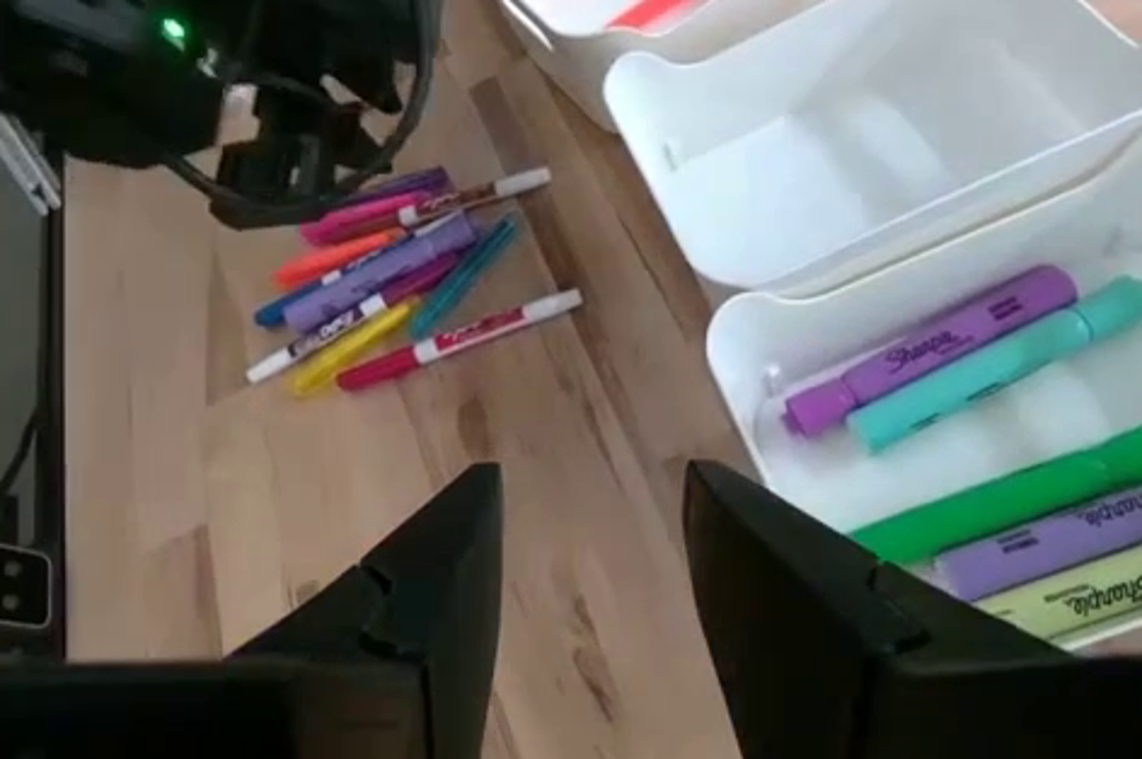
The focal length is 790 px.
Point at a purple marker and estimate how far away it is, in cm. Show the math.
Location: (1031, 296)
Edge pixels: (788, 423), (1067, 278)
Apparent size = √((1067 − 788)² + (423 − 278)²) = 314 px
Actual size ≈ 11.8 cm
Distance from the camera = focal length × actual size / apparent size = 790 × 11.8 / 314 = 29.7 cm
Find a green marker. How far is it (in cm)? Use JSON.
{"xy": [1138, 455], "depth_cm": 26.7}
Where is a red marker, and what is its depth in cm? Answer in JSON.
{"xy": [407, 358], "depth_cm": 40.7}
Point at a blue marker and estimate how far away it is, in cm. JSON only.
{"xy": [961, 383], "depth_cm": 29.7}
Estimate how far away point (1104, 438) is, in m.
0.286
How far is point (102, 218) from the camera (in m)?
0.562
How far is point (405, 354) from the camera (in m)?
0.408
